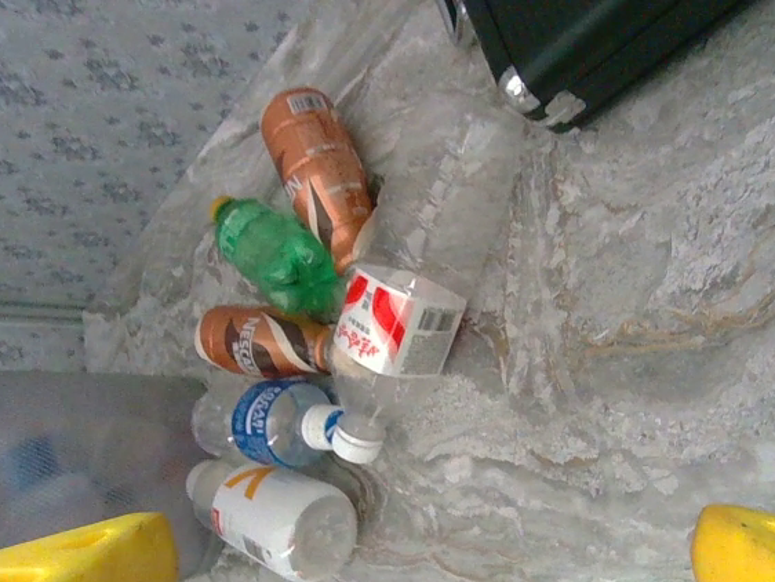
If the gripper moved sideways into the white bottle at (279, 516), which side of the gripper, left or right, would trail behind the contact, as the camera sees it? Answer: right
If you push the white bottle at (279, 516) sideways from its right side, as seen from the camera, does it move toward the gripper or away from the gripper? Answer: away from the gripper
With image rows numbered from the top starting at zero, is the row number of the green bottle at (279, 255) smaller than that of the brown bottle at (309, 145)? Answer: no
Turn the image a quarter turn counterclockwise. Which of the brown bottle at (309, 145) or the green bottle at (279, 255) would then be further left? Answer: the brown bottle
